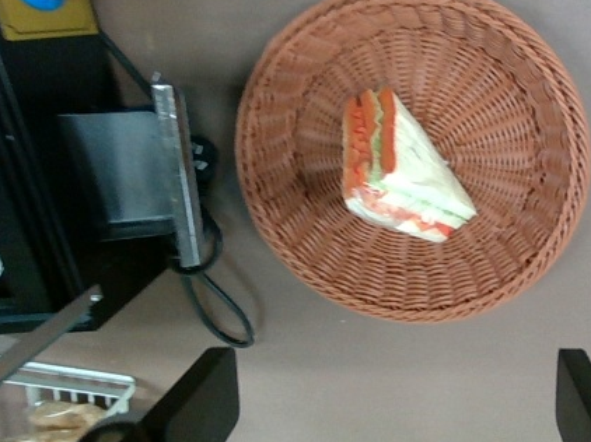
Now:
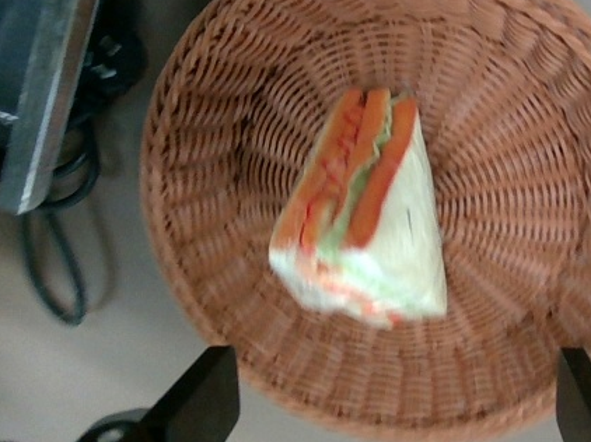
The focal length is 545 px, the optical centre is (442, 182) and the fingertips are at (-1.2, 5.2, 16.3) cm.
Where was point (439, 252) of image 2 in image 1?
[449, 172]
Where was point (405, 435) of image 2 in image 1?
[487, 299]
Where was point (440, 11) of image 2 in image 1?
[378, 27]
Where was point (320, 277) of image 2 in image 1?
[379, 200]
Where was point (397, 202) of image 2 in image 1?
[402, 145]
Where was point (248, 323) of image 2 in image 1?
[358, 280]
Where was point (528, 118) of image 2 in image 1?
[463, 63]
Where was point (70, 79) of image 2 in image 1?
[190, 173]
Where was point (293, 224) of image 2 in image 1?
[351, 181]
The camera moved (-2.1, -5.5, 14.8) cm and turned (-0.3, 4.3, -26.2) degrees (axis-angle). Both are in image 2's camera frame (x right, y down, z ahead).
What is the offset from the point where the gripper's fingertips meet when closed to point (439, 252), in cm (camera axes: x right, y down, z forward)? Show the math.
In image 1: (449, 172)
Lens distortion: small
Corrected for the turn = (449, 172) rotated by (0.3, -4.3, 26.2) degrees = (414, 164)
Parallax in y = 164 - 252 = -88 px
Pixels from centre = 164 - 182 = -18 px
Depth = (focal length * move down - pixels from centre * move ahead) / parallax = (545 * (-5.5) - (-18) * 14.8) / (-88) = (-2997.5 - (-266.4)) / (-88) = -2731.1 / (-88) = 31.0 cm
Right of the camera = (x - centre x) * depth / focal length = (439 - 442) * 31.0 / 545 = -0.2 cm
Down from the camera = (y - centre y) * depth / focal length = (252 - 182) * 31.0 / 545 = 4.0 cm
Offset = (right, down, depth) - fingertips = (-0.2, 4.0, 31.0) - (-1.2, 5.2, 16.3) = (1.0, -1.2, 14.7) cm
Would the fingertips close on that exact spot? no
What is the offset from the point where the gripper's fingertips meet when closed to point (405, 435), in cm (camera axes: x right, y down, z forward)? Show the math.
In image 1: (487, 299)
Lens distortion: small
Corrected for the turn = (487, 299) rotated by (0.3, -4.3, 26.2) degrees = (392, 295)
Parallax in y = 295 - 435 = -140 px
Pixels from centre = 295 - 182 = 113 px
Depth = (focal length * move down - pixels from centre * move ahead) / parallax = (545 * (-5.5) - 113 * 14.8) / (-140) = (-2997.5 - 1672.4) / (-140) = -4669.9 / (-140) = 33.4 cm
Right of the camera ≈ -2.3 cm
Down from the camera ≈ 15.7 cm
Offset = (right, down, depth) - fingertips = (-2.3, 15.7, 33.4) - (-1.2, 5.2, 16.3) = (-1.1, 10.5, 17.1) cm
Would the fingertips close on that exact spot? no
